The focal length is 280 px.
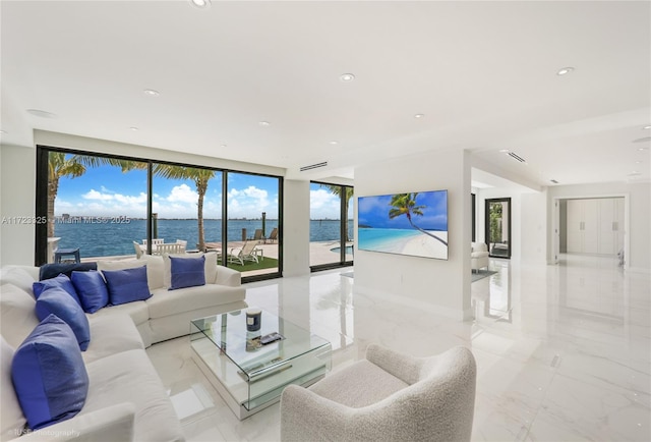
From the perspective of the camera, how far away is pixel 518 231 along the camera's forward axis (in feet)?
30.3

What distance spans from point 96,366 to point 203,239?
412 centimetres

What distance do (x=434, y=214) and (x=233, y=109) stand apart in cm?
305

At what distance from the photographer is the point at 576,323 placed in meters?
3.71

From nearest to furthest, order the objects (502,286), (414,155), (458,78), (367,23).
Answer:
(367,23) → (458,78) → (414,155) → (502,286)

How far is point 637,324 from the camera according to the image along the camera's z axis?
3693 mm

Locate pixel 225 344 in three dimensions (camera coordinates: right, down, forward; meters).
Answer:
(-0.85, 1.05, 2.41)

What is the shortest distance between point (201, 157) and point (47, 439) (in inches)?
200

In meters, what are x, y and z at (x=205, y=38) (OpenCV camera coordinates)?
(-0.84, -1.28, 2.00)

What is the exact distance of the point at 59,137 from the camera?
4.13 m

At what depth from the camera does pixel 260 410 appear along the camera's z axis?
2033 mm

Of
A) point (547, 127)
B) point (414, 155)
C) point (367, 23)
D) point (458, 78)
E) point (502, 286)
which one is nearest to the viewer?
point (367, 23)

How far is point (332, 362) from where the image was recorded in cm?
271

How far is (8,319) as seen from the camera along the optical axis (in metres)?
1.77

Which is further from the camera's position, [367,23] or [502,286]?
[502,286]

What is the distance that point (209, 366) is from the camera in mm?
2404

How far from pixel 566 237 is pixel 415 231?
434 inches

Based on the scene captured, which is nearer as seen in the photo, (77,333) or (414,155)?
(77,333)

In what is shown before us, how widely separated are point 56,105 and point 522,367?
546 cm

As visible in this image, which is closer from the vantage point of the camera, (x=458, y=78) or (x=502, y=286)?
(x=458, y=78)

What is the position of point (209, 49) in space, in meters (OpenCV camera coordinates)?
(-0.87, -1.28, 2.12)

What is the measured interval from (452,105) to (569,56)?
1.04 metres

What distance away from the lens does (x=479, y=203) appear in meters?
10.1
